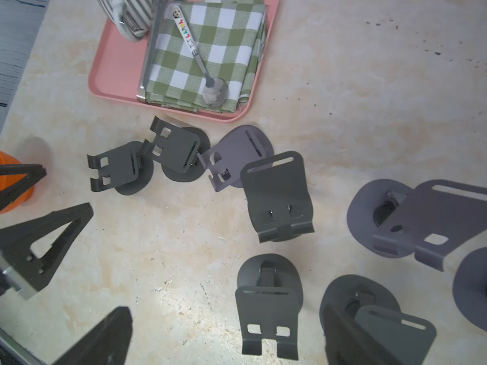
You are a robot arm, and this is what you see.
The lateral move that lines the hand up with the propped stand at pixel (268, 303) is 3.7 centimetres to the right.
The distance between the lens and the propped stand at pixel (268, 303) is 19.2 centimetres.
